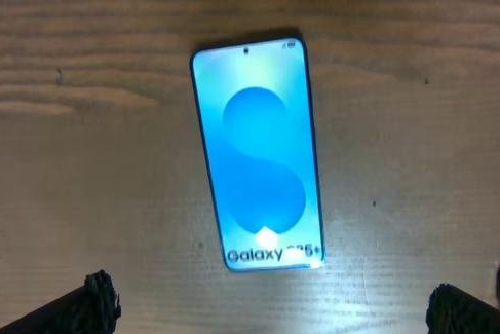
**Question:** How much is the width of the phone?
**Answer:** 7.3 cm

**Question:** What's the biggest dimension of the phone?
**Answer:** 15.4 cm

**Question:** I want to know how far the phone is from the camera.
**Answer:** 21.0 cm

